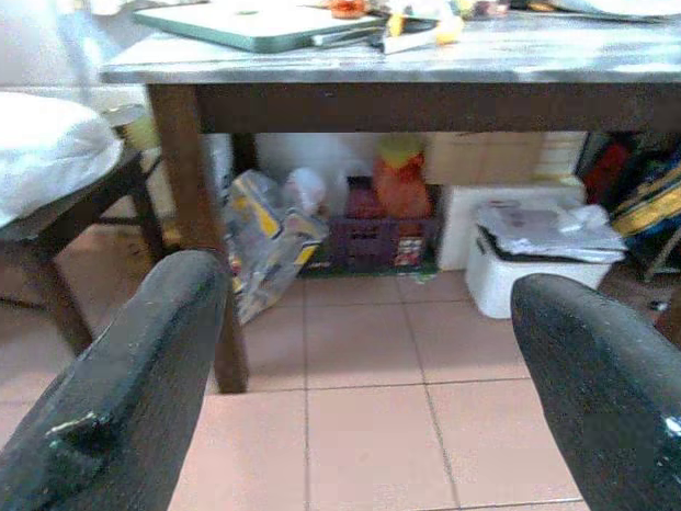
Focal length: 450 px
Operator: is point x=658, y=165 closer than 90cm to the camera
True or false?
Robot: false
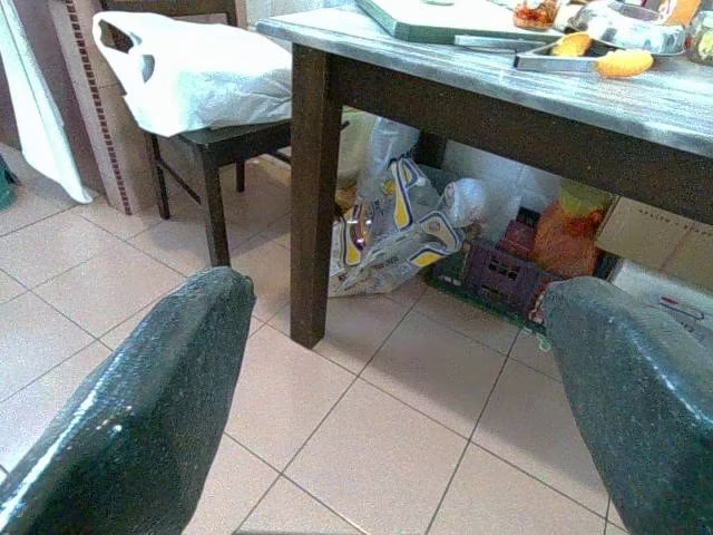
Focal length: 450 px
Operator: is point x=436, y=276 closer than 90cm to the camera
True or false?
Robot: false
